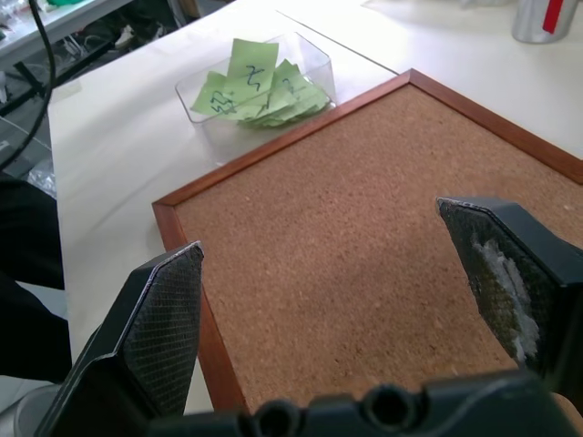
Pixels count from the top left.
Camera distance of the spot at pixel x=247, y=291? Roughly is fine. Approximately 10 inches.
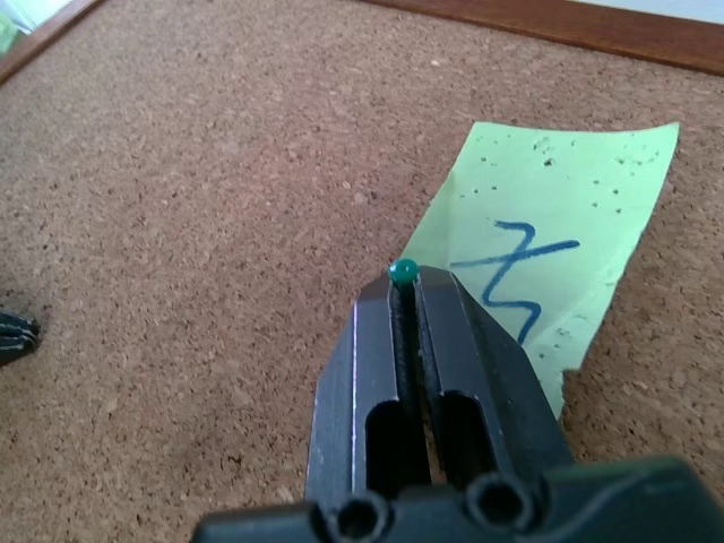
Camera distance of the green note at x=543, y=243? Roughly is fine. Approximately 5 inches.
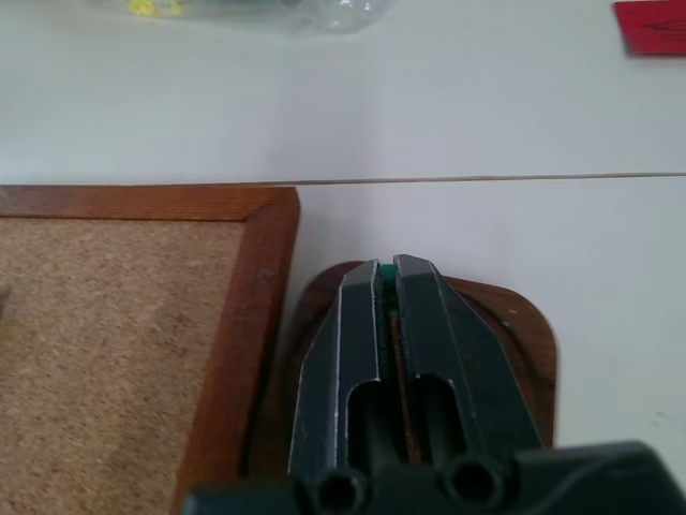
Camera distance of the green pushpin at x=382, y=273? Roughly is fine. Approximately 4 inches.
